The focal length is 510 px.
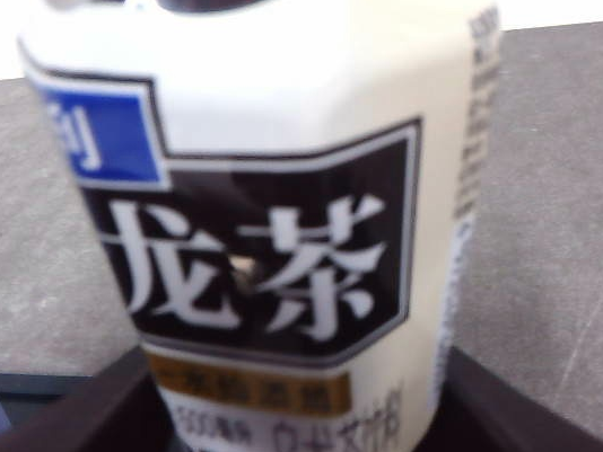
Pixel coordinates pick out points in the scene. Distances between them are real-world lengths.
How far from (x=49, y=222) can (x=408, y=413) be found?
0.318 meters

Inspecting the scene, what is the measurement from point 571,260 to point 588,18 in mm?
345

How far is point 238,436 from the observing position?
0.075 meters

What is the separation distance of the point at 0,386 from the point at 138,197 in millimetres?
219

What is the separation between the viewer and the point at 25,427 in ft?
0.250

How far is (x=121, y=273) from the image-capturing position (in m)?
0.064

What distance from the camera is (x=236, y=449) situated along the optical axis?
0.077 meters

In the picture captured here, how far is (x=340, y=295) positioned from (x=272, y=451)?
0.031m

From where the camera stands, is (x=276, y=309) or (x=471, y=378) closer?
(x=276, y=309)

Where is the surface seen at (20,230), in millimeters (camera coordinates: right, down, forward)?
(-184, 3, 333)

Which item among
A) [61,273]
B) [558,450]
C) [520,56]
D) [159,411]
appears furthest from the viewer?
[520,56]

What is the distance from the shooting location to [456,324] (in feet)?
0.739

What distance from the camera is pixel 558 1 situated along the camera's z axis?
0.469m

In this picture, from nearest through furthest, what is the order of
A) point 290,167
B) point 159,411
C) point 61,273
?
point 290,167
point 159,411
point 61,273

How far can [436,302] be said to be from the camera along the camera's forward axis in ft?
0.226

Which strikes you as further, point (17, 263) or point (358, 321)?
point (17, 263)

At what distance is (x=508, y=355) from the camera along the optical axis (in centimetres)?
20.9

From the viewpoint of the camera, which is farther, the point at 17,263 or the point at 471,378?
the point at 17,263

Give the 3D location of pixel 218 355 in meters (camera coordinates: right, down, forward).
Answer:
(-0.011, 0.017, 0.067)

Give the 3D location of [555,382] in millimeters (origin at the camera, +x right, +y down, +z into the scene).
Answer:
(96, 59, 198)

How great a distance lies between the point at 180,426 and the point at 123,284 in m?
0.027

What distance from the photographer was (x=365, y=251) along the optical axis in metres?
0.056
